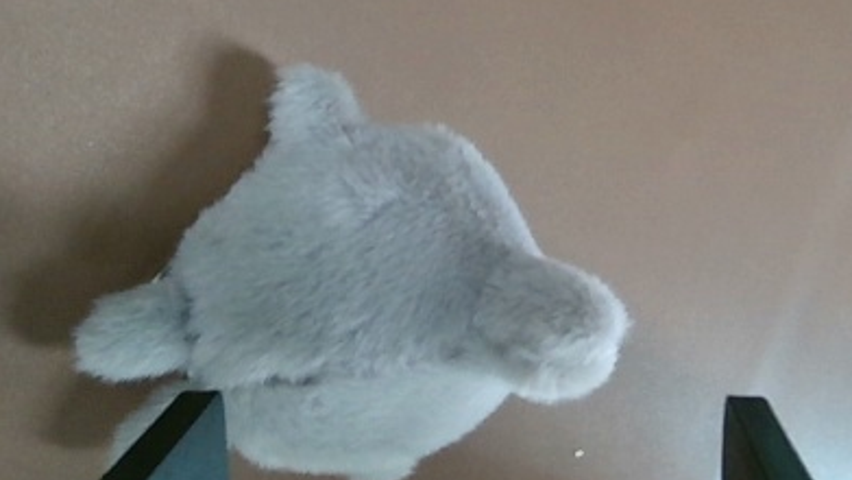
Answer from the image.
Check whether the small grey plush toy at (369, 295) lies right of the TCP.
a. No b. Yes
a. No
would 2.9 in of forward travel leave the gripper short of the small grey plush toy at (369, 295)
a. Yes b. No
b. No
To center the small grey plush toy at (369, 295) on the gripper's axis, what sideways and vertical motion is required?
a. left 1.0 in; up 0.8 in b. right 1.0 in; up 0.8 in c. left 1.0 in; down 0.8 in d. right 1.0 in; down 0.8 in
a. left 1.0 in; up 0.8 in
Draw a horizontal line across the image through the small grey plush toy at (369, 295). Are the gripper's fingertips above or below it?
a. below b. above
a. below
